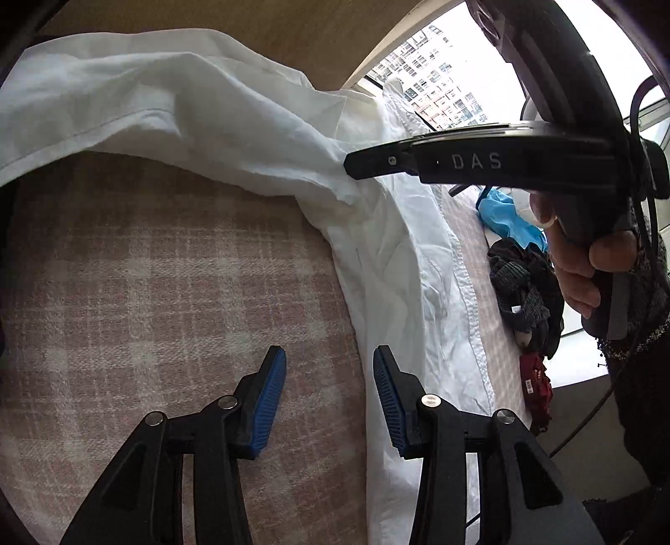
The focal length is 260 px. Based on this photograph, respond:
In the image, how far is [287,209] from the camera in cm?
16.4

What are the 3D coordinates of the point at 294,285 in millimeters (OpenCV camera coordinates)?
(-21, 1, 148)

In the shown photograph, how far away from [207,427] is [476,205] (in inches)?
26.33

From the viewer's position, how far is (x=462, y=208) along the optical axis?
1.477 feet

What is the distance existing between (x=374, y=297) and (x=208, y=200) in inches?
4.60

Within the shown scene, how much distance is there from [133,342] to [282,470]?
94 mm

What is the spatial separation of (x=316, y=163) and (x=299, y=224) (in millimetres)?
42

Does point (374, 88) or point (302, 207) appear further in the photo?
point (374, 88)

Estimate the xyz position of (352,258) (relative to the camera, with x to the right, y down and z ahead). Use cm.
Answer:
(1.5, -1.6, 17.0)

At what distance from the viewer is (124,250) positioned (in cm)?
9.2

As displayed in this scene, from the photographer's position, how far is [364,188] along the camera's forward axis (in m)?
0.160

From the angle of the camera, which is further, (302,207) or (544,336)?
(544,336)

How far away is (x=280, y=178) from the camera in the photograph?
0.444ft

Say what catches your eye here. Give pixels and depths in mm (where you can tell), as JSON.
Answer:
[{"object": "pink plaid cover", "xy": [147, 273], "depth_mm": 97}, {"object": "blue cloth", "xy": [509, 218], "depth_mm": 498}, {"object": "white garment", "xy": [201, 109]}]

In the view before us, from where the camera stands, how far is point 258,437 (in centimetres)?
7.0

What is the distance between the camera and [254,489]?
0.301ft

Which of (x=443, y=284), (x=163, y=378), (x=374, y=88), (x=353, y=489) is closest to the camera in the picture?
(x=163, y=378)

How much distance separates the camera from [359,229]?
0.169m
